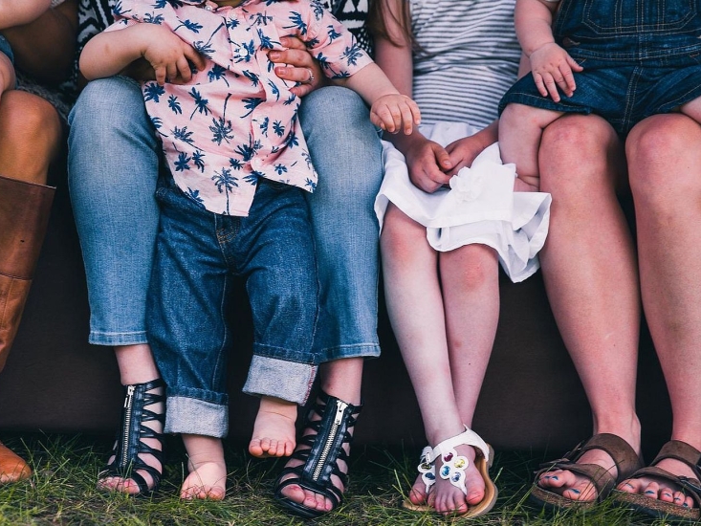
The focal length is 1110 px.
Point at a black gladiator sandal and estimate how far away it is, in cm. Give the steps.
Location: (320, 455)
Opposite edges: (298, 515), (341, 401)
Apparent size = √((341 - 298)² + (515 - 401)²) = 122 px
Real size ≈ 17.2 cm
Distance = focal length × real size / apparent size = 1110 × 17.2 / 122 = 156.5 cm
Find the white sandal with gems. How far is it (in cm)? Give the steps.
Location: (458, 471)
Opposite edges: (418, 472), (488, 469)
Apparent size = √((488 - 418)² + (472 - 469)²) = 70 px
Real size ≈ 9.6 cm
Distance = focal length × real size / apparent size = 1110 × 9.6 / 70 = 152.2 cm
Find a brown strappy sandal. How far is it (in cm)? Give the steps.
Location: (587, 471)
Opposite edges: (531, 500), (633, 449)
Apparent size = √((633 - 531)² + (500 - 449)²) = 114 px
Real size ≈ 15.9 cm
Distance = focal length × real size / apparent size = 1110 × 15.9 / 114 = 154.8 cm
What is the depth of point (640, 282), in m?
1.584
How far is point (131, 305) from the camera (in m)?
1.570
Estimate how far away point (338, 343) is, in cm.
156.9
